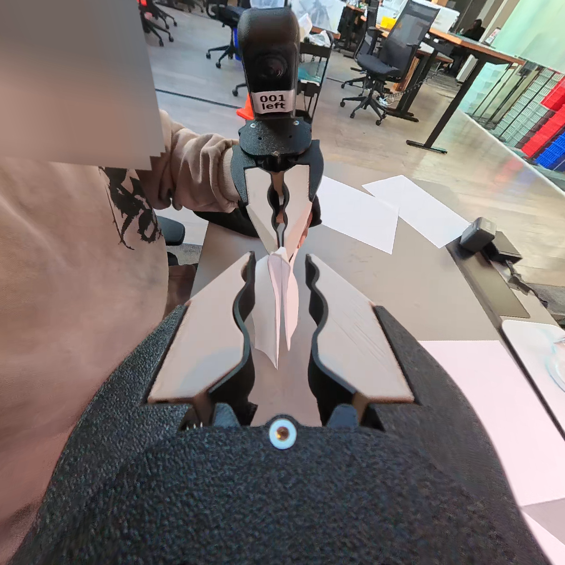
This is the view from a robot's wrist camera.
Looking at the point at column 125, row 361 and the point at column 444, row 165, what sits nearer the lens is the point at column 125, row 361.
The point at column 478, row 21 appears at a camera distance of 14.2 ft.
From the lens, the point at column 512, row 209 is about 8.1 ft away.
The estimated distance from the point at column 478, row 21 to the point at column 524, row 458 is 23.6 ft.
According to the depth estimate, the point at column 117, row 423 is 0.2 ft from the camera.
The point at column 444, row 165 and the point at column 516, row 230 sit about 3.7 ft from each other.
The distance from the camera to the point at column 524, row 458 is 1.1 ft.
